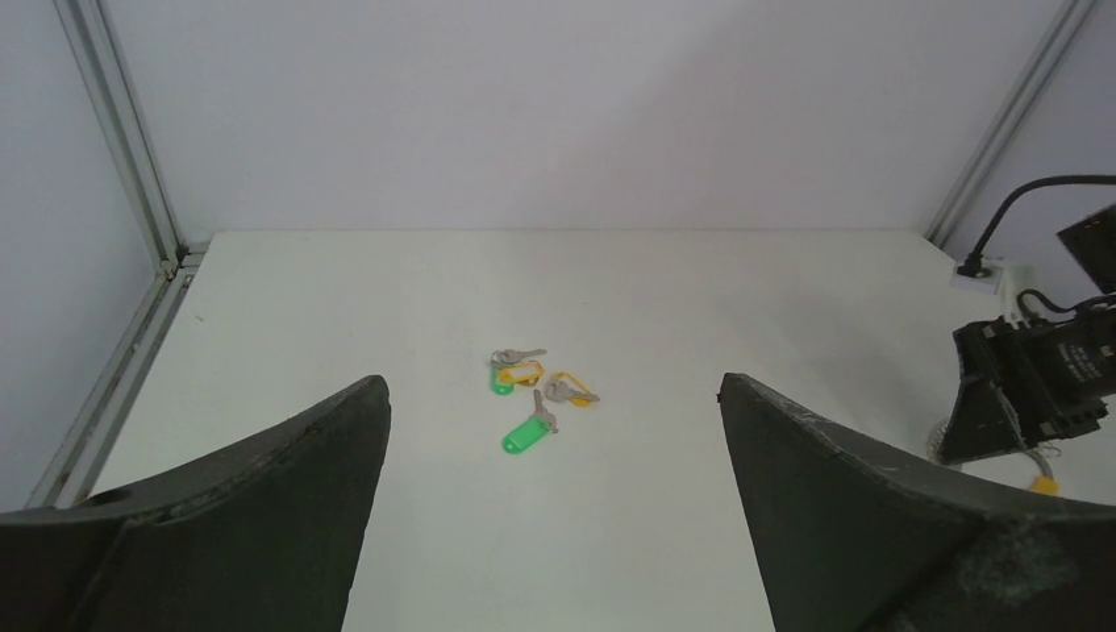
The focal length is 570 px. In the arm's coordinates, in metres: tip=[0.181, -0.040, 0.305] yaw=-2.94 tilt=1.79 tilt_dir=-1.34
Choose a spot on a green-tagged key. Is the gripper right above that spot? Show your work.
Green-tagged key: at (540, 424)
Where the gripper would land: below the image
Gap right in the image: about 0.018 m
Gap up in the image: about 0.251 m
Image right, in the arm's axes = (cos(yaw), sin(yaw)) = (cos(-2.94), sin(-2.94)) = (-0.980, -0.200)
Image up, in the arm's axes = (-sin(yaw), cos(yaw)) = (0.200, -0.980)
Move = gap right * image right + gap up * image up = 0.018 * (-0.980, -0.200) + 0.251 * (0.200, -0.980) = (0.033, -0.250) m
New position = tip + move = (0.181, -0.040) + (0.033, -0.250) = (0.214, -0.290) m
Distance to move = sqrt(0.033^2 + (-0.250)^2) = 0.252 m
Lined up (within 0.02 m)? 0.252 >= 0.02, so no
